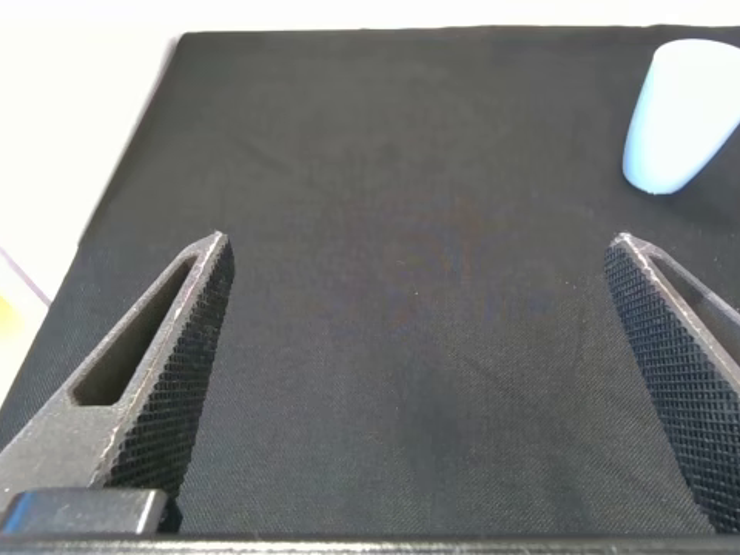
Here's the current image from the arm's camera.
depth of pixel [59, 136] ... 422 mm.
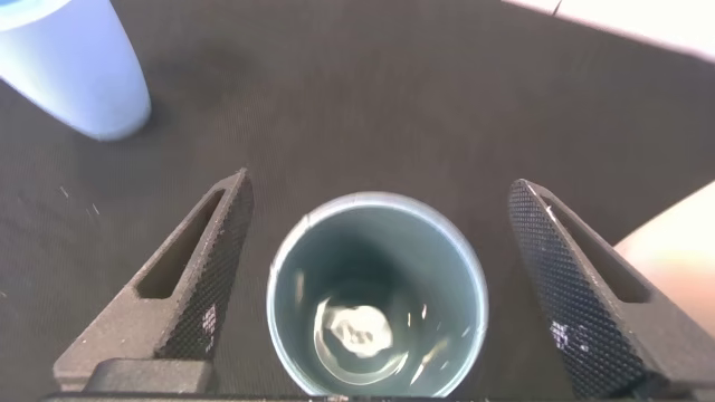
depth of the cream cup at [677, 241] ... 151 mm.
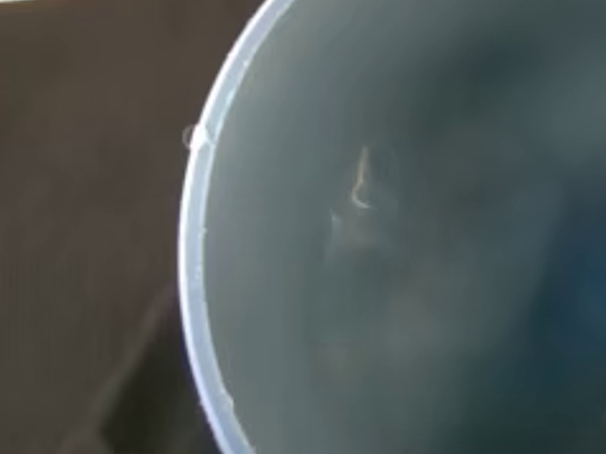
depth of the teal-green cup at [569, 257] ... 134 mm.
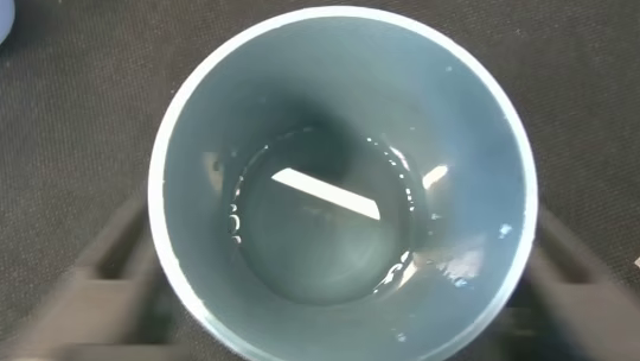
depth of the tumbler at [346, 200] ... 160 mm.
